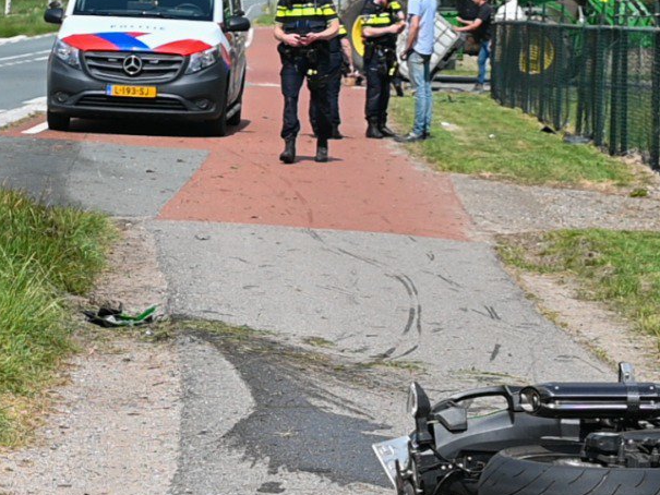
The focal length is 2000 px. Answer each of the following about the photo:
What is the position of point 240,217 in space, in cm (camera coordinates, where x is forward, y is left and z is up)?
(1577, 70, 23)

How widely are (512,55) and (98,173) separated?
46.4ft

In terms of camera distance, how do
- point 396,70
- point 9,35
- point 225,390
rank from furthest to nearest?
point 9,35 → point 396,70 → point 225,390

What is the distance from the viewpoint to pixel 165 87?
21.7 metres

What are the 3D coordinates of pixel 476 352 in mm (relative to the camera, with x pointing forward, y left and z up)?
(10852, -793, -572)

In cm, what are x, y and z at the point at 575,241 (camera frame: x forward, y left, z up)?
(1561, -192, 5)

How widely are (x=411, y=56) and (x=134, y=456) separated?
16907 millimetres

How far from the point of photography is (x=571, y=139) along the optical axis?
25279mm

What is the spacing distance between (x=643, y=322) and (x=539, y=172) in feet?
27.4

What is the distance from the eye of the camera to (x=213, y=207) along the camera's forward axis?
16271 mm

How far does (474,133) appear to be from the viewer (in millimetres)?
25162

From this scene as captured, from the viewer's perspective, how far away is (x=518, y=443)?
6.25 metres

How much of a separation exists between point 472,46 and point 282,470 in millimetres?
31234

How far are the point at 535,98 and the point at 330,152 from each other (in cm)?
811

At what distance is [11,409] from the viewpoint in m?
8.41

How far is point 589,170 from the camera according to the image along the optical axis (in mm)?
21042

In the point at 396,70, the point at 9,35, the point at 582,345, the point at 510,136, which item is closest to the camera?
the point at 582,345

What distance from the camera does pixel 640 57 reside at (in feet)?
72.8

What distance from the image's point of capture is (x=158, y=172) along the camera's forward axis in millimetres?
18610

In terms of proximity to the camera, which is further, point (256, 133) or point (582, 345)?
point (256, 133)

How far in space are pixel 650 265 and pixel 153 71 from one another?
893 cm

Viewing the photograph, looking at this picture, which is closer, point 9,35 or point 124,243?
point 124,243

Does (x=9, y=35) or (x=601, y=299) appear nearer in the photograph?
(x=601, y=299)
